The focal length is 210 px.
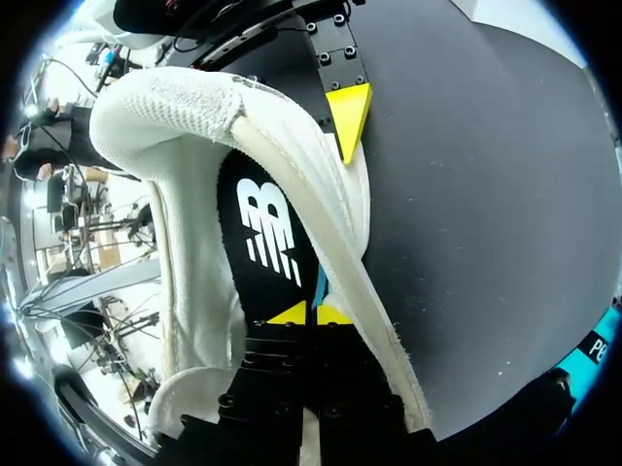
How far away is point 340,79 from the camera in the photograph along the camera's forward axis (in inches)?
2.82

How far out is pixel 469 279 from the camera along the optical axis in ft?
0.343

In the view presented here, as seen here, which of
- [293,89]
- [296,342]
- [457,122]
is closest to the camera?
[296,342]

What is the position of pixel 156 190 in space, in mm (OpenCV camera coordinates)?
(-62, -15, 64)

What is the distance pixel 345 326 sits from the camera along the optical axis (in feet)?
0.285

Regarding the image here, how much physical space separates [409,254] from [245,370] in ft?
0.357

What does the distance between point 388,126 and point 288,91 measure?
0.076 metres

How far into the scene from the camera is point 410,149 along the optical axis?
110mm

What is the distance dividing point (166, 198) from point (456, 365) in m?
0.219

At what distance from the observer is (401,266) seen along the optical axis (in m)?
0.120

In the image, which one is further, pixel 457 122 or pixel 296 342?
pixel 457 122

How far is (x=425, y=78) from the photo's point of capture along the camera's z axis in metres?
0.097

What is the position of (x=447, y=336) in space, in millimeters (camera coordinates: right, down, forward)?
(99, 79, 112)

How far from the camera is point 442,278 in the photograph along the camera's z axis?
111mm

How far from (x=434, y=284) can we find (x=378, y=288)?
0.039m

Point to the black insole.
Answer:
[267,234]

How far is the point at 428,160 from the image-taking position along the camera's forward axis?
10.7cm

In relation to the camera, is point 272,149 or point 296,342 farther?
point 296,342
